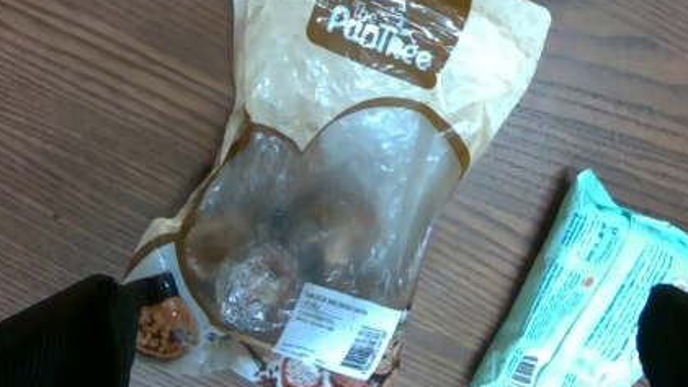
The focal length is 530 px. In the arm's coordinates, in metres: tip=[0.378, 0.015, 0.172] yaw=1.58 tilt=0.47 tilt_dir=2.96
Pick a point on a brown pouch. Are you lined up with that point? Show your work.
Brown pouch: pixel (348, 152)
Spot straight below the gripper: (350, 196)
Offset right in the picture ≈ -0.001 m
Offset up in the picture ≈ 0.020 m
Picture right, in the arm's axes = (cos(yaw), sin(yaw)) = (cos(1.58), sin(1.58)) = (-0.009, 1.000)
Picture up, in the arm's axes = (-sin(yaw), cos(yaw)) = (-1.000, -0.009)
Move = offset right × picture right + offset up × picture up = -0.001 × (-0.009, 1.000) + 0.020 × (-1.000, -0.009) = (-0.020, -0.001) m
Goal = tip + move = (0.378, 0.015) + (-0.020, -0.001) = (0.358, 0.014) m
Length of the move = √((-0.020)² + (-0.001)²) = 0.02002 m
Lined up (within 0.02 m)? 0.02002 ≥ 0.02, so no
